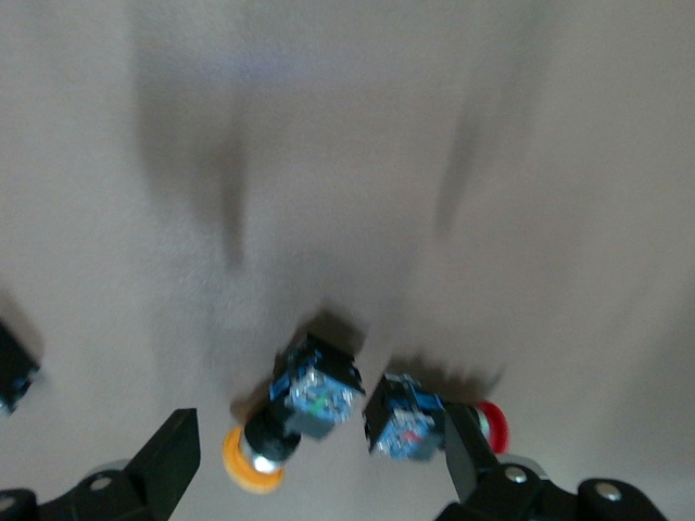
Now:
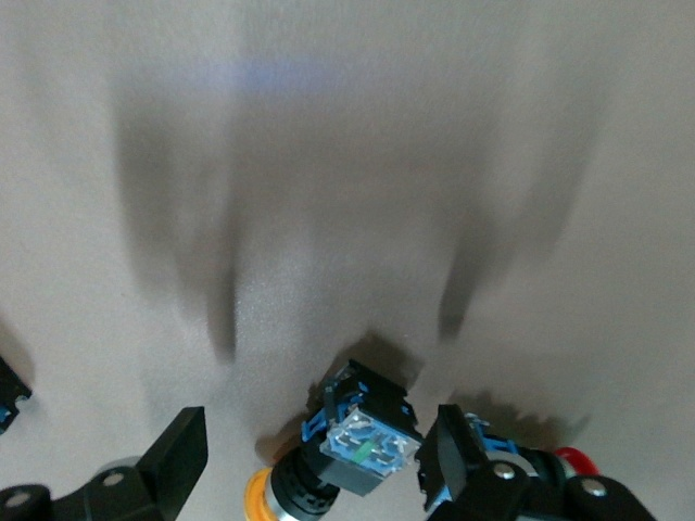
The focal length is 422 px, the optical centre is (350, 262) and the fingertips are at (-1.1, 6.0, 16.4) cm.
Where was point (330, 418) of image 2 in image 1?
[292, 380]
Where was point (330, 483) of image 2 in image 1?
[293, 432]
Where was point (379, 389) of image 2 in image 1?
[331, 356]
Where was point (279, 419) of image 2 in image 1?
[250, 384]
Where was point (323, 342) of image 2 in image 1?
[285, 319]
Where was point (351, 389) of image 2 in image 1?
[308, 354]
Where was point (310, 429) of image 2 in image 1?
[276, 389]
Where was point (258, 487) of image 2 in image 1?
[234, 442]
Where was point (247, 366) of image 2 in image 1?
[223, 340]
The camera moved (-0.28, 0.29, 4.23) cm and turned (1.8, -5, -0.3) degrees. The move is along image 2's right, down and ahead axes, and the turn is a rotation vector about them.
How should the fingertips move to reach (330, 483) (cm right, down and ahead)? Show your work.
Same point in image 1: (293, 432)
Lens distortion: small
Without the rotation = (293, 432) rotated by (-1.8, 5, 0.3) degrees = (329, 446)
Shift in y = 446 - 483 = -37 px
Pixels from centre = 446 - 262 = 184 px
Depth = (focal length * move down - pixels from centre * move ahead) / shift = (422 * 0.29 - 184 * 4.23) / (-37) = (122.38 - 778.32) / (-37) = -655.94 / (-37) = 17.7 cm
Right of the camera = (x - centre x) * depth / focal length = (330 - 350) * 17.7 / 422 = -0.8 cm
Down from the camera = (y - centre y) * depth / focal length = (483 - 262) * 17.7 / 422 = 9.3 cm
Offset = (right, down, depth) - fingertips = (-0.8, 9.3, 17.7) - (-1.1, 6.0, 16.4) = (0.3, 3.3, 1.3) cm
If I closed now, would that point be between the fingertips? no
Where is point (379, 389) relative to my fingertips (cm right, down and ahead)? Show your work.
Same point in image 1: (331, 356)
Lens distortion: small
Without the rotation = (331, 356) rotated by (-1.8, 5, 0.3) degrees = (367, 370)
Shift in y = 370 - 389 = -19 px
Pixels from centre = 370 - 262 = 108 px
Depth = (focal length * move down - pixels from centre * move ahead) / shift = (422 * 0.29 - 108 * 4.23) / (-19) = (122.38 - 456.84) / (-19) = -334.46 / (-19) = 17.6 cm
Right of the camera = (x - centre x) * depth / focal length = (379 - 350) * 17.6 / 422 = 1.2 cm
Down from the camera = (y - centre y) * depth / focal length = (389 - 262) * 17.6 / 422 = 5.3 cm
Offset = (right, down, depth) - fingertips = (1.2, 5.3, 17.6) - (-1.1, 6.0, 16.4) = (2.3, -0.7, 1.2) cm
If I closed now, would that point be between the fingertips? maybe
